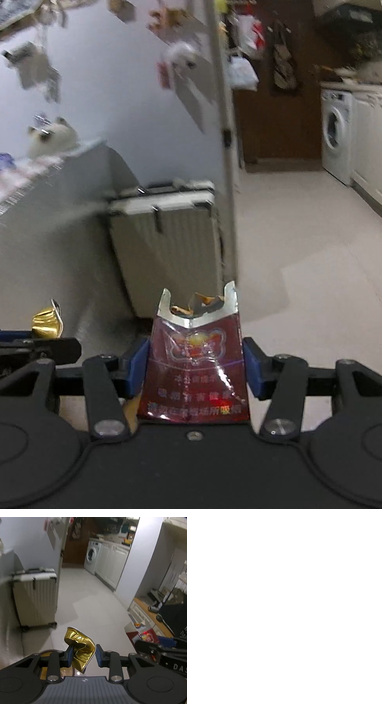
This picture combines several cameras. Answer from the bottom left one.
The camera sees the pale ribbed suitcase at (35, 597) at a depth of 0.709 m.
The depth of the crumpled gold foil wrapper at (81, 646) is 0.125 m.
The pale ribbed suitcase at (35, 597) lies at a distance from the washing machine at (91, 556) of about 2.050 m.
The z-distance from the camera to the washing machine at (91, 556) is 2.336 m.
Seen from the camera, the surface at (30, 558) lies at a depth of 0.686 m.
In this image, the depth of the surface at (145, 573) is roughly 1.222 m.
